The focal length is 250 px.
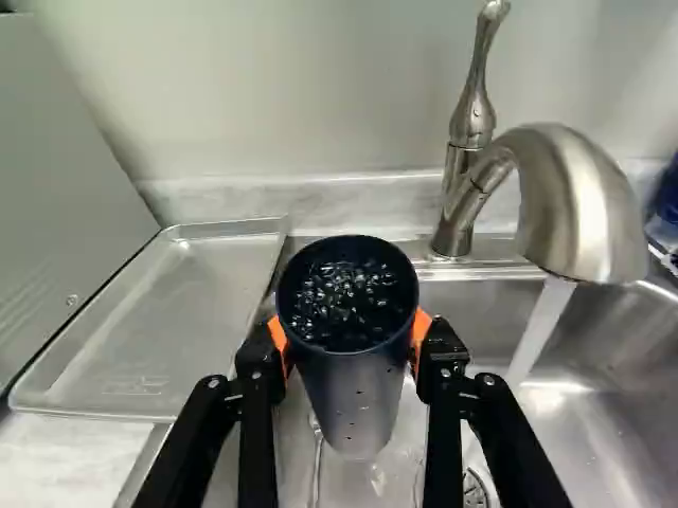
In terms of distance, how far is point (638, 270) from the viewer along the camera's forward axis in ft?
0.346

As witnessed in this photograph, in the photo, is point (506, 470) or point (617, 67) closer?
point (506, 470)

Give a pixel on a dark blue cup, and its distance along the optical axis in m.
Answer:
[355,386], 0.113 m

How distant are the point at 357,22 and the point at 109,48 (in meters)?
0.341

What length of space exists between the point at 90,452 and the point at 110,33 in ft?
1.632

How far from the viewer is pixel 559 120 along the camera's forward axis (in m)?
0.348

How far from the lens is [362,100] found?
353mm

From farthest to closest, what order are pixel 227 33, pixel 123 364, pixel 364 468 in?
pixel 364 468, pixel 227 33, pixel 123 364

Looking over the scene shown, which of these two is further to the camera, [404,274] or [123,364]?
[123,364]

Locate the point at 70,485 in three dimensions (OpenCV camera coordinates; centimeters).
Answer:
(-23.8, 19.0, 20.1)

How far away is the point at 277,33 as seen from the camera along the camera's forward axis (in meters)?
0.312

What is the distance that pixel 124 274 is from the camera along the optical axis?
1.218ft

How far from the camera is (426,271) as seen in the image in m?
0.358

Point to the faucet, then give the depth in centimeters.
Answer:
(577,206), 11.3 centimeters

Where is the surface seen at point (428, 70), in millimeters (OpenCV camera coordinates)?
(104, -251, 325)

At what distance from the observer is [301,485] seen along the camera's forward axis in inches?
13.90

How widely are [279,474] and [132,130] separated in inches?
22.66

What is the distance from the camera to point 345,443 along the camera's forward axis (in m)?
0.161

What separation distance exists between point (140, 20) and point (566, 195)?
19.79 inches

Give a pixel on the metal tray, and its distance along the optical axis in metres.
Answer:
(160, 319), 0.332 metres
